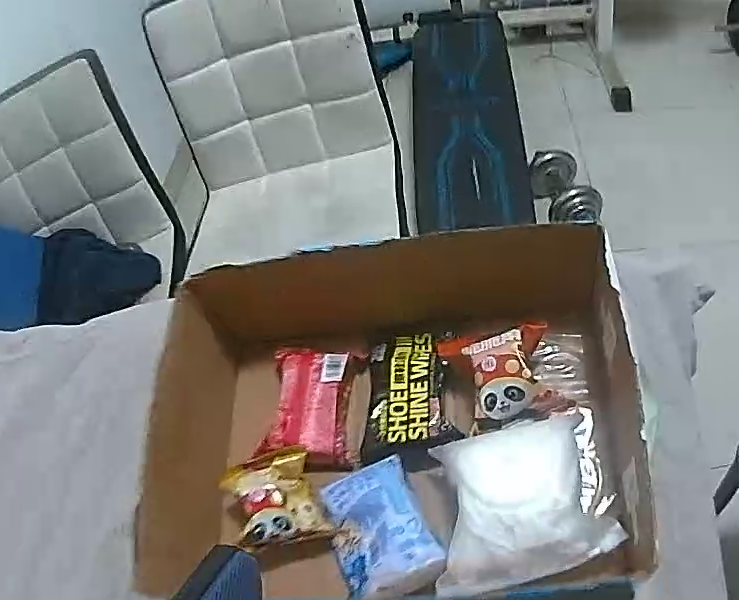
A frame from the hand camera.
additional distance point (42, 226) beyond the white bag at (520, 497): 768 millimeters
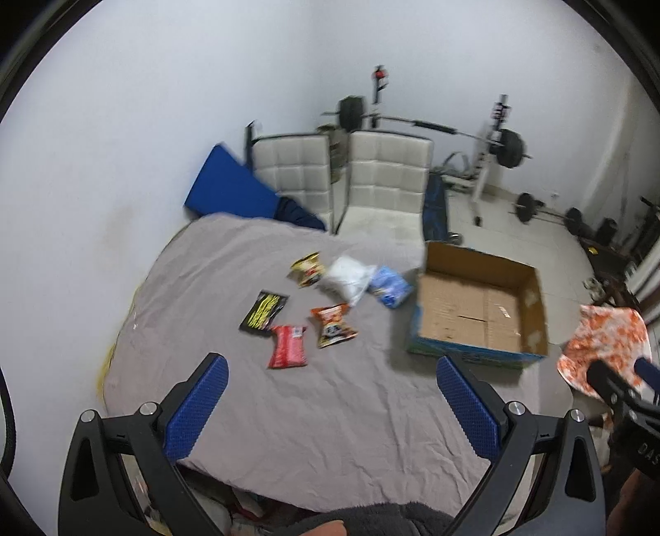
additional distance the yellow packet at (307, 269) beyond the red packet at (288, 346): 109 millimeters
